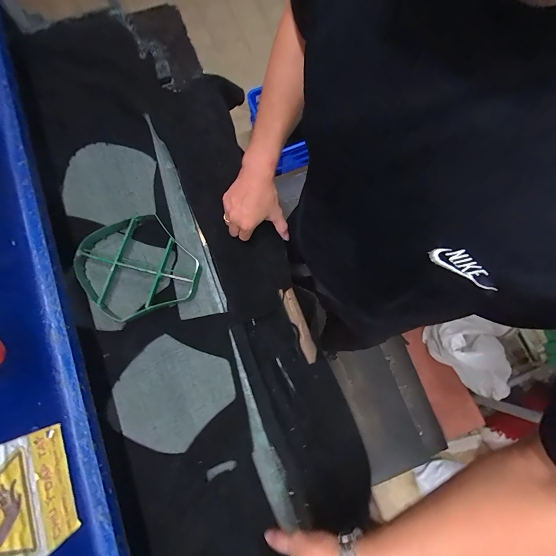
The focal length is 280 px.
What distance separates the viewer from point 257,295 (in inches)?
22.17

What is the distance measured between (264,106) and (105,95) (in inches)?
15.31

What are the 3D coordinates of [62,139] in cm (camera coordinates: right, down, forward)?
(-41.8, -26.9, 54.7)

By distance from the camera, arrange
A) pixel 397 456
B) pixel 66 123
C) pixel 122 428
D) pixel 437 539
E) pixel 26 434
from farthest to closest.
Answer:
pixel 397 456 → pixel 66 123 → pixel 122 428 → pixel 26 434 → pixel 437 539

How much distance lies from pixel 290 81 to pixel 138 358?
529 millimetres

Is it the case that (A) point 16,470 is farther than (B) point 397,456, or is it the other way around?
(B) point 397,456

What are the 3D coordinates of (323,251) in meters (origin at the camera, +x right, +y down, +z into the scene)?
(0.069, -0.040, 0.426)

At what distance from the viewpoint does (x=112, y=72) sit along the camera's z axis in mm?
598

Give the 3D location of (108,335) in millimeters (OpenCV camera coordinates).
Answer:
(-318, 107, 530)

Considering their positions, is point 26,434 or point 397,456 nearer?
point 26,434

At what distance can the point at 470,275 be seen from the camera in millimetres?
202

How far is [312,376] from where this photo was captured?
54.1 cm

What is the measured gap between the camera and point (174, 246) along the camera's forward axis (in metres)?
0.56

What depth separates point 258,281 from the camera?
0.57 meters

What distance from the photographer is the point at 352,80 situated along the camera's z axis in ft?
0.71

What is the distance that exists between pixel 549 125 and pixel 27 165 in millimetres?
641

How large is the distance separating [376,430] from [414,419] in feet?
0.68

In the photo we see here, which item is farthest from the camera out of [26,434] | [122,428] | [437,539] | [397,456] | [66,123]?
[397,456]

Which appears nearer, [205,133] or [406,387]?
[205,133]

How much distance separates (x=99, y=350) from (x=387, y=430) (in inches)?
53.01

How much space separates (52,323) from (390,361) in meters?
1.43

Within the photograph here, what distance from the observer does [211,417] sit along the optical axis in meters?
0.51

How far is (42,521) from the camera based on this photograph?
0.32m
